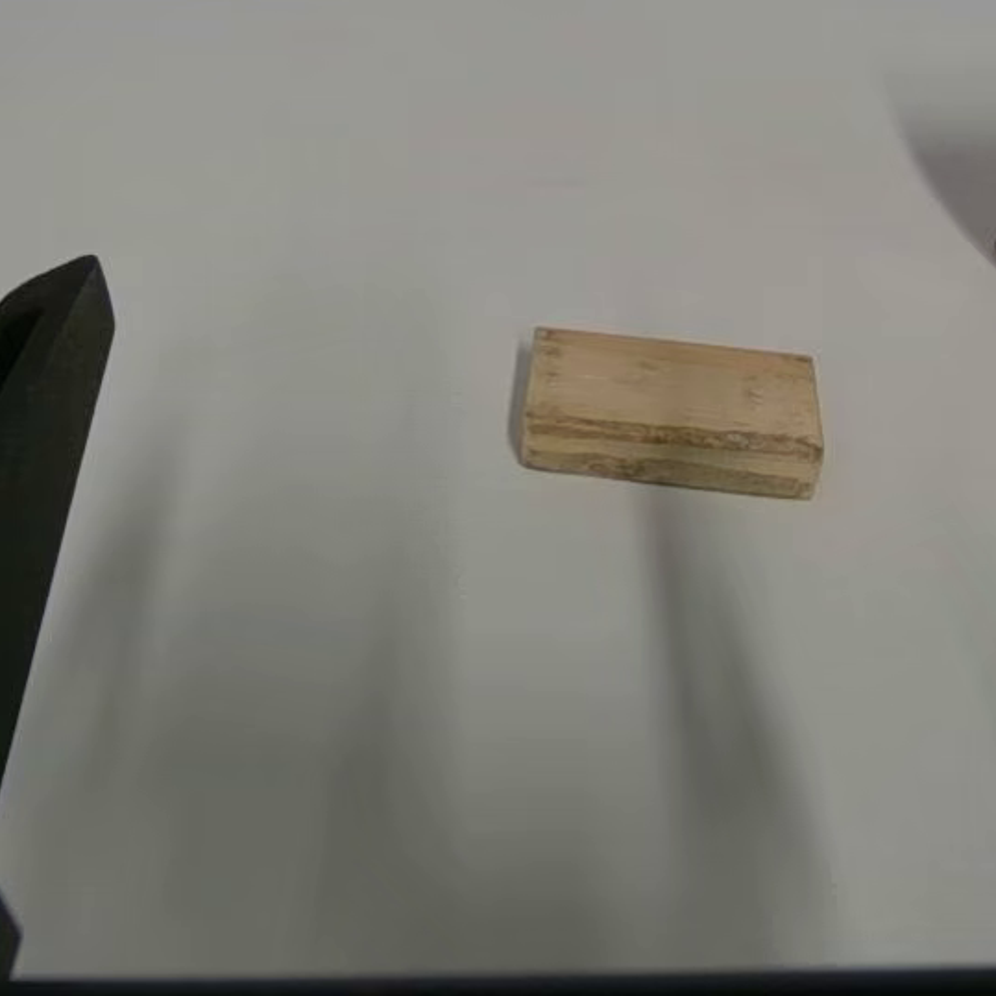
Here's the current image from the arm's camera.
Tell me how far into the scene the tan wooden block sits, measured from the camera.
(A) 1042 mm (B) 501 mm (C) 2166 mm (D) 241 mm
(D)
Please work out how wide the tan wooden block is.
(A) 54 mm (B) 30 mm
(B)
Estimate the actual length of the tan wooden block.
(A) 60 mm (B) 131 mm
(A)
